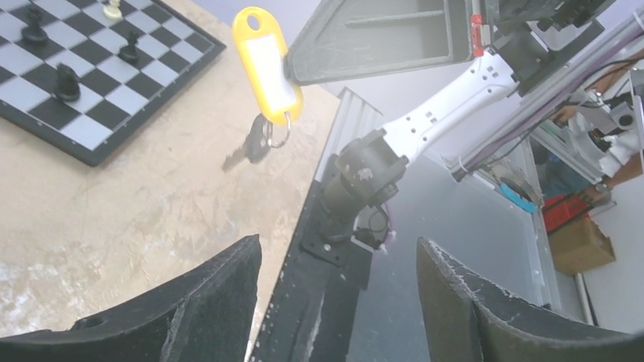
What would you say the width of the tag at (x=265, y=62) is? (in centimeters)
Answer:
1.7 cm.
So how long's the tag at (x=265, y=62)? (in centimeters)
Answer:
4.8 cm.
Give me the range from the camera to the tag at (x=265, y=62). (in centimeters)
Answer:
15.9 cm.
